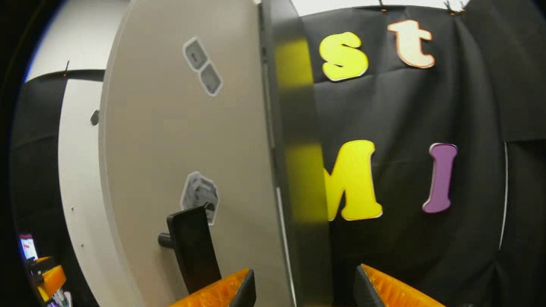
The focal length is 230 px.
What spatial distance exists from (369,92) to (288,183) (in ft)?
1.956

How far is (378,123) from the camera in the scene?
71.7 centimetres

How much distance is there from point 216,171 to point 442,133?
772 millimetres

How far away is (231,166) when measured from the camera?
229mm

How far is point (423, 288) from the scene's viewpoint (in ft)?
2.056

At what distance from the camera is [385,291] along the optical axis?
0.091 m

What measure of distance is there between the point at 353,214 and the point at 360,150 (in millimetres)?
255

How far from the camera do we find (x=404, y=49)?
26.46 inches

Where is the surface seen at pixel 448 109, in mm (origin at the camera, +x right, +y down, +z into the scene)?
(607, -220, 622)

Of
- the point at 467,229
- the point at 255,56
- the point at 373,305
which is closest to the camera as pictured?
the point at 373,305

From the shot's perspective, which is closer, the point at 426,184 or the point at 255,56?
the point at 255,56

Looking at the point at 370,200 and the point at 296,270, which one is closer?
the point at 296,270

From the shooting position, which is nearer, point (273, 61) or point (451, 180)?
point (273, 61)

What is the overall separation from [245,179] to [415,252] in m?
0.785

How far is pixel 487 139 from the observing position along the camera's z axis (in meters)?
0.554

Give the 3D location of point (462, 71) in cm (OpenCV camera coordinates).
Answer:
(70.2, -42.2, 58.3)

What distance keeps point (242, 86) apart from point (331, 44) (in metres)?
0.693

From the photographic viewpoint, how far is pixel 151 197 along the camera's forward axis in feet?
0.429

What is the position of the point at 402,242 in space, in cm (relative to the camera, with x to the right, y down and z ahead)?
(46.9, 35.2, 67.7)

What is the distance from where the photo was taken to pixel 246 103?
10.69 inches

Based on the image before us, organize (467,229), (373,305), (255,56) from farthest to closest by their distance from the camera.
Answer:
(467,229) > (255,56) > (373,305)

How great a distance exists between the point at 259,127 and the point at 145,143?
7.05 inches

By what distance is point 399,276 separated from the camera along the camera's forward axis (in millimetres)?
671
